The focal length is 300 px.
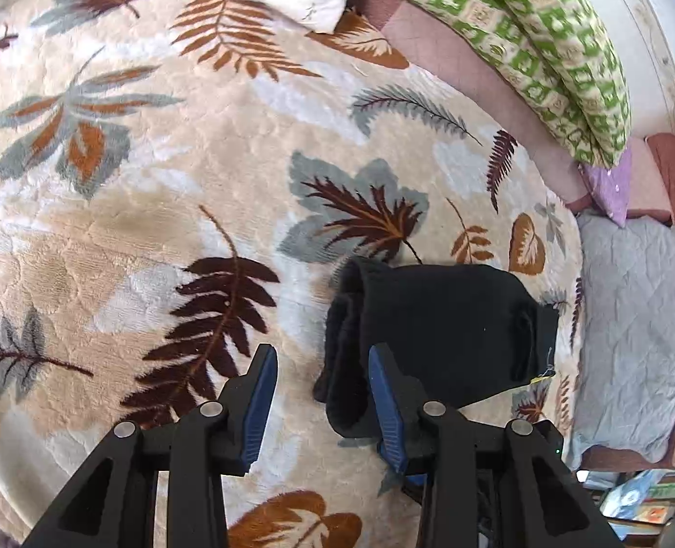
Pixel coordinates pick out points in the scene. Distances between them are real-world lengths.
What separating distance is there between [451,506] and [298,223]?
198 mm

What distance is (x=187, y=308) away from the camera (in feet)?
0.530

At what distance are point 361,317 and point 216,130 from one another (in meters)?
0.170

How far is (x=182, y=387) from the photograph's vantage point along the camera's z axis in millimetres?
150

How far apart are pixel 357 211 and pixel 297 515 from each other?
9.76 inches

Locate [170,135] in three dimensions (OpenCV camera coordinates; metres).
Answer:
(-0.116, -0.098, 0.172)

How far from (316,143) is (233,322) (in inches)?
6.39

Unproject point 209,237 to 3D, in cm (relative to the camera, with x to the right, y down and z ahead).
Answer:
(-8.1, -2.3, 17.7)

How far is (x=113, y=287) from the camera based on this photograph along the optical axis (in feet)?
0.453

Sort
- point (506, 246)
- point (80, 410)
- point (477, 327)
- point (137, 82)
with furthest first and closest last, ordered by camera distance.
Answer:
point (506, 246) > point (477, 327) > point (137, 82) > point (80, 410)

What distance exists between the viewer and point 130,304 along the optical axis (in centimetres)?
14.2

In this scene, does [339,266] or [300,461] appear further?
[339,266]

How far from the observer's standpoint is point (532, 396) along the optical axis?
0.364 m

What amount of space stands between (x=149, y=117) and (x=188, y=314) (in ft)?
0.479

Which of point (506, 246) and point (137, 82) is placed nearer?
point (137, 82)

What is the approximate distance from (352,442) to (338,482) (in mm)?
35

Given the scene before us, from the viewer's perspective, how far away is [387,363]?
103mm

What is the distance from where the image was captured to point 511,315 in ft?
1.050

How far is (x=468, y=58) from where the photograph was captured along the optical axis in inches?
13.67

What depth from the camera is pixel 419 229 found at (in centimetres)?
28.5

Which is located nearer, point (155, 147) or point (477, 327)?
point (155, 147)

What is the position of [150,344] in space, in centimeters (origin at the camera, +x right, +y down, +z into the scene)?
(-10.7, 4.1, 14.5)

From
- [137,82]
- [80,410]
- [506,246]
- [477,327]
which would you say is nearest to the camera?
[80,410]
